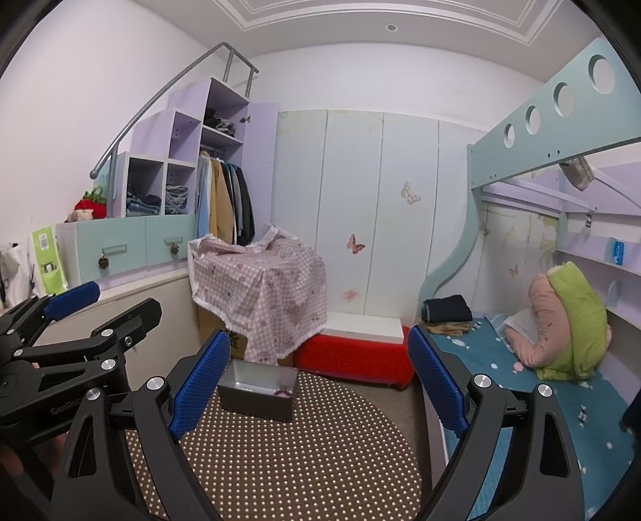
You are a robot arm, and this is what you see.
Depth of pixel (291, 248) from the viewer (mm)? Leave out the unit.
1569
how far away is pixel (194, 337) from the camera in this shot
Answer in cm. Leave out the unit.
122.5
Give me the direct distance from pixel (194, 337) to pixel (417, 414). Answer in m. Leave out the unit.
1.381
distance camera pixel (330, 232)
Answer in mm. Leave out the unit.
1732
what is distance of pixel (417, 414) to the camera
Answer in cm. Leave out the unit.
119.8
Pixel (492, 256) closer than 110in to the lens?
Yes
